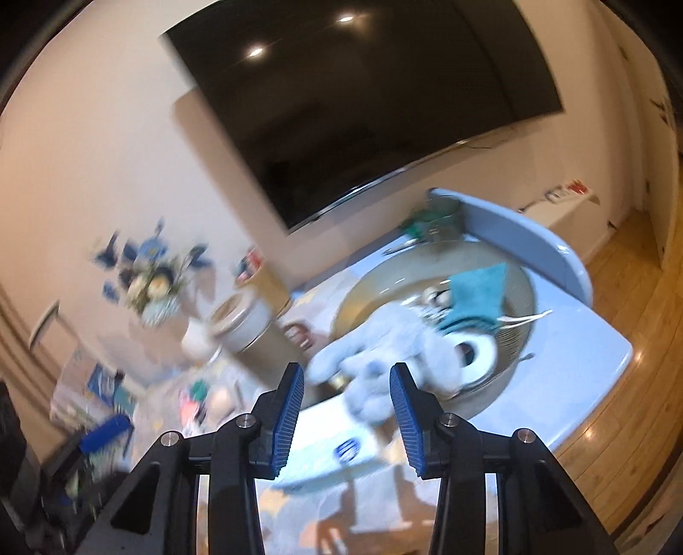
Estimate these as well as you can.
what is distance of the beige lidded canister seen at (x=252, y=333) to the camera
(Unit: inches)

9

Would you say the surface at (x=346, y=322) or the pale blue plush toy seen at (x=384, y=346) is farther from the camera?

surface at (x=346, y=322)

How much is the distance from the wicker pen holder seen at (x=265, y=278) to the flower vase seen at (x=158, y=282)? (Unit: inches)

10

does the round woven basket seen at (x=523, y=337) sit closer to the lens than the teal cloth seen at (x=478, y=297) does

yes

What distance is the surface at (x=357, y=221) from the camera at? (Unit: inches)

24

